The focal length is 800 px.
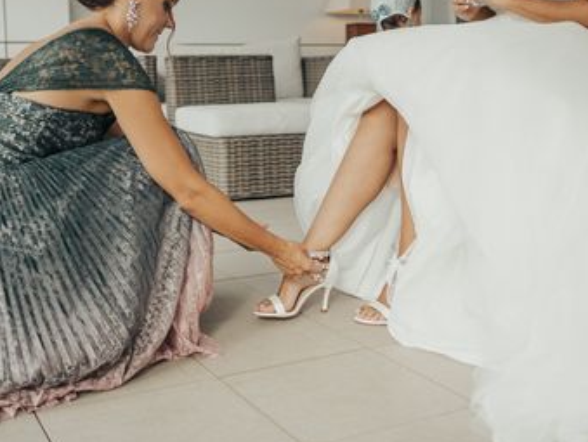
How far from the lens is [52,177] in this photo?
1.67m

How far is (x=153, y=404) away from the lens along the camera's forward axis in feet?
5.19

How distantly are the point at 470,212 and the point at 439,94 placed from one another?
0.96ft

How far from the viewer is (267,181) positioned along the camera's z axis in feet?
14.1

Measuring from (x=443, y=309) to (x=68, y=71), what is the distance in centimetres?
101

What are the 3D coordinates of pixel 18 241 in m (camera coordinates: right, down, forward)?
(-0.56, 0.04, 1.61)

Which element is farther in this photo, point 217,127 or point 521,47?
point 217,127

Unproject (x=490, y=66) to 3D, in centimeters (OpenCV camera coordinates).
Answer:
(42, -33, 169)

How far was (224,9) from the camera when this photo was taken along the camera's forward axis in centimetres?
578

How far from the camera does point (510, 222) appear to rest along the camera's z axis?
1557 mm

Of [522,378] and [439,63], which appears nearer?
[522,378]

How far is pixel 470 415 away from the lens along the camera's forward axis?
1.52 meters

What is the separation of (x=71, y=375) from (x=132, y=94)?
0.60 metres

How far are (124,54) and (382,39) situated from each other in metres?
0.68

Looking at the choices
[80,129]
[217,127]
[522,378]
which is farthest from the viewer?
[217,127]

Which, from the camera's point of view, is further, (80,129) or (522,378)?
(80,129)

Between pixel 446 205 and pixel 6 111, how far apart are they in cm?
103

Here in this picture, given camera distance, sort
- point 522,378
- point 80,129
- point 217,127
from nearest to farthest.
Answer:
point 522,378, point 80,129, point 217,127

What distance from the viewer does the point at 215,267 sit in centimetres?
278

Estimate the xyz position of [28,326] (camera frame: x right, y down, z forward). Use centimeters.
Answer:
(-52, 21, 157)

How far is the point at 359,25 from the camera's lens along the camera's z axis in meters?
6.14

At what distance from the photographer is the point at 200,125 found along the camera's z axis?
4258 mm

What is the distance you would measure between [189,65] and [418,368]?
3071 millimetres
